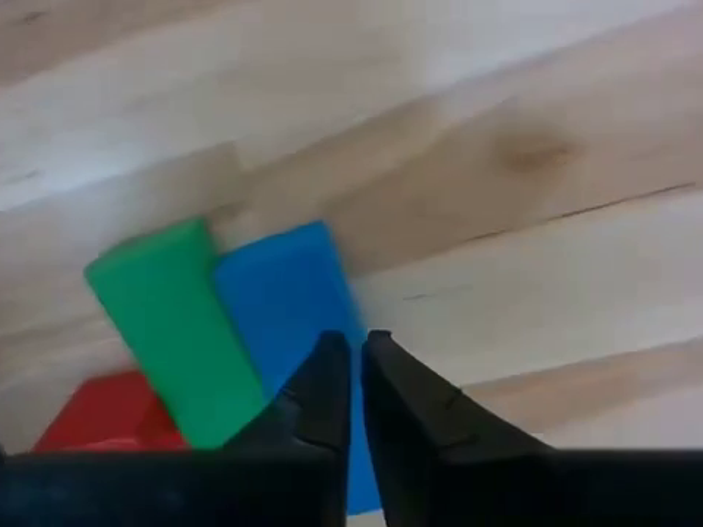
If a reach ended at the red block near <114, 419> instead of the blue block near <281, 284>, which way must the arm go to fix it, left or right?
A) left B) right
Answer:
B) right
To move the view from the green block near <151, 277> over to the blue block near <281, 284>, should the camera pan right or left?
A) left B) right
Answer:
B) right
Holding the gripper still, which way must the red block near <114, 419> be shifted, right or left as the camera sees it, to end up at the gripper?
A) left B) right
Answer:
B) right
If the photo is rotated 90 degrees clockwise, which ends up farther right: the green block near <151, 277> or the red block near <114, 419>?
A) the green block B) the red block
Answer:
A) the green block
